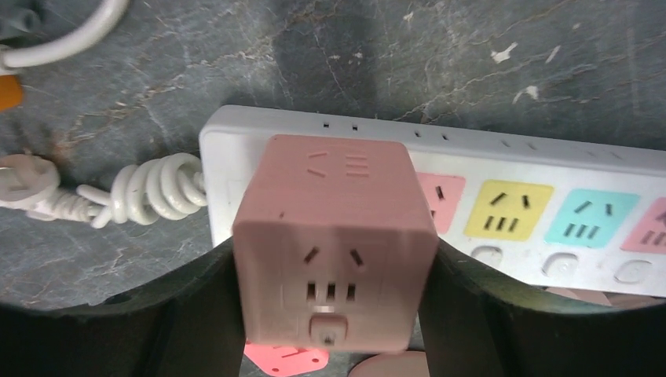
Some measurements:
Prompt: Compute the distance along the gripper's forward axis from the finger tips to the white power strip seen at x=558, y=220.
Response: 12 mm.

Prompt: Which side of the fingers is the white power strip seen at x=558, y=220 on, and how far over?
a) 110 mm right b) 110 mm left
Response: a) 110 mm right

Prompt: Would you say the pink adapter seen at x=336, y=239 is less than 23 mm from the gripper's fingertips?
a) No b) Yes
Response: a) No

